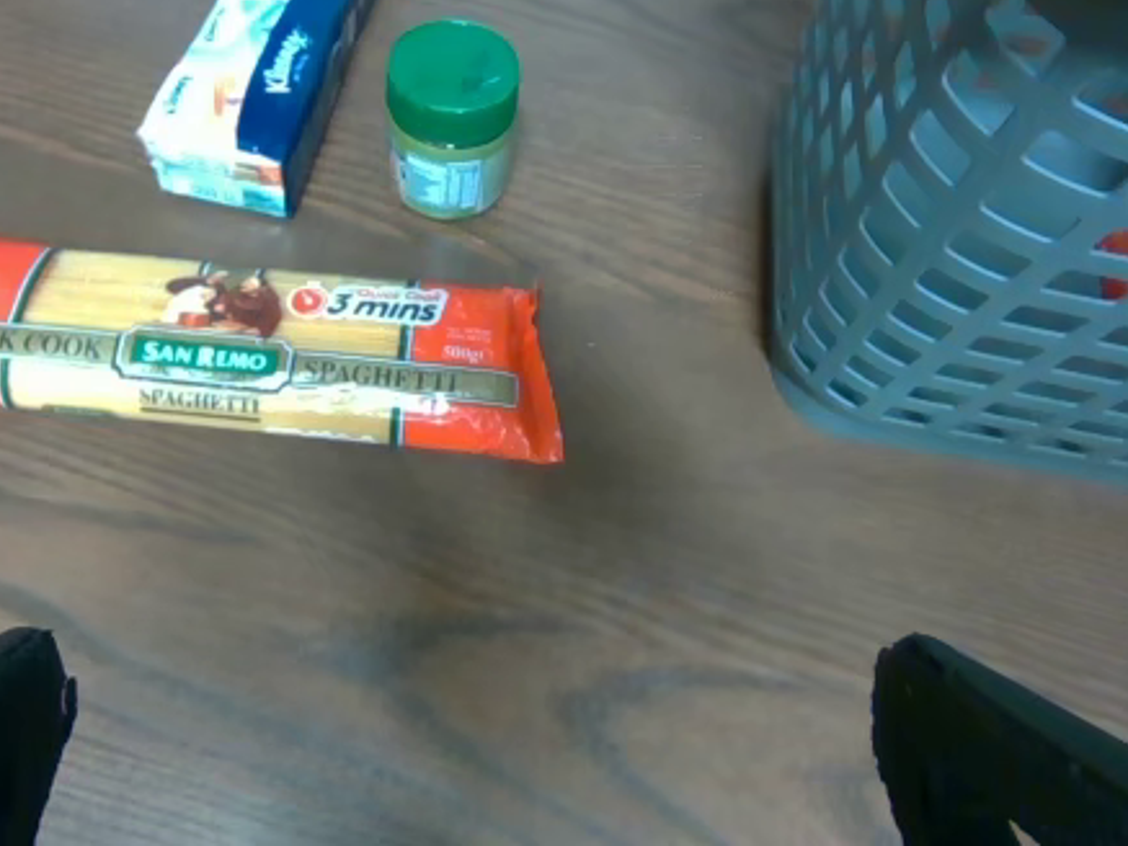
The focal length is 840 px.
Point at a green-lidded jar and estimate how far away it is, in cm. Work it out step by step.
Pixel: (453, 68)
Opposite edges: (453, 19), (453, 217)
Size in pixels = 217 - 19 = 198 px
Real size ≈ 9.9 cm
Distance from the camera = focal length * real size / size in pixels = 840 * 9.9 / 198 = 42.0 cm
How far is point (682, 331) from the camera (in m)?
0.441
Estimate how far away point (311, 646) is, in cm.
35.4
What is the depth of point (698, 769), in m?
0.341
